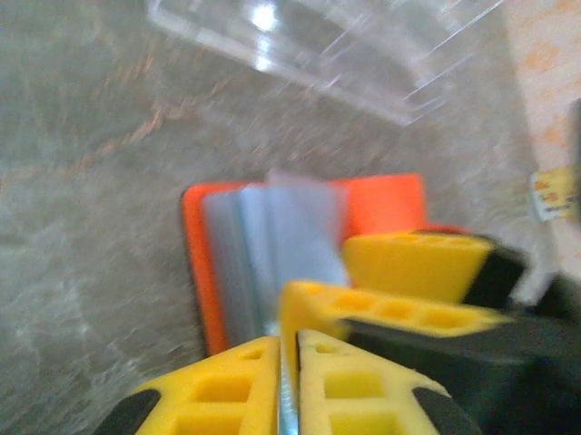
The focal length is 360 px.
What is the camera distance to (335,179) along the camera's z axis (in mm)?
191

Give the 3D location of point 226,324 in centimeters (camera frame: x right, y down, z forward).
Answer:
(-2.1, 3.8, 12.7)

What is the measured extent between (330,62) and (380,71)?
5.2cm

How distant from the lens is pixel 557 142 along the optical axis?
60.5 centimetres

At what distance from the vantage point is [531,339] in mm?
83

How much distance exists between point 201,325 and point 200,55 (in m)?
0.105

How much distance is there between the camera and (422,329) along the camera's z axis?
0.281ft

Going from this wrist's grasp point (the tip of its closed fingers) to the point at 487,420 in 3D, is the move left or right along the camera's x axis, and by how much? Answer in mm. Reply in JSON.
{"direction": "right", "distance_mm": 45}

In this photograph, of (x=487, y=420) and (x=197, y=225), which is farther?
(x=197, y=225)

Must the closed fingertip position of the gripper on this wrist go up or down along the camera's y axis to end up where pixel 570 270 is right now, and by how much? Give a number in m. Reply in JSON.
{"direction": "down", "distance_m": 0.050}

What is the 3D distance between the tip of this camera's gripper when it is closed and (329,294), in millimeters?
22

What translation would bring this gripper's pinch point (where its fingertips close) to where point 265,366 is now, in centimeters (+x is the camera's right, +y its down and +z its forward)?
(-0.5, -0.5, -2.2)

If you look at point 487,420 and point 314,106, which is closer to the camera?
point 487,420

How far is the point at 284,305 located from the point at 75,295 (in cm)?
6.2

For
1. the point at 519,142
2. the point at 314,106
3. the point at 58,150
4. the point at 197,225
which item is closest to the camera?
the point at 58,150

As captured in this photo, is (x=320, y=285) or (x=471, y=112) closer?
(x=320, y=285)

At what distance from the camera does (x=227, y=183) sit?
0.141m

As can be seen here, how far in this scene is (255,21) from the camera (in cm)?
16.8

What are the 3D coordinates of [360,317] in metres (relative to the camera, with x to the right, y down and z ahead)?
(0.019, 0.026, 0.093)

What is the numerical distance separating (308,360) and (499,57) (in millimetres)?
630

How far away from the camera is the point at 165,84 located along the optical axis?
130 mm

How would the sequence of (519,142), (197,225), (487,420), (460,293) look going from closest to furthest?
(487,420)
(197,225)
(460,293)
(519,142)

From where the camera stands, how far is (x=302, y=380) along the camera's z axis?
6.6 cm

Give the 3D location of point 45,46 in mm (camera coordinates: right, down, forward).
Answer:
(-71, -51, 105)

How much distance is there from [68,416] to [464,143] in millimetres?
366

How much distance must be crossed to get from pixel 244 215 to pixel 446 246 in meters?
0.087

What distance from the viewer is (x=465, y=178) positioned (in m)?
0.331
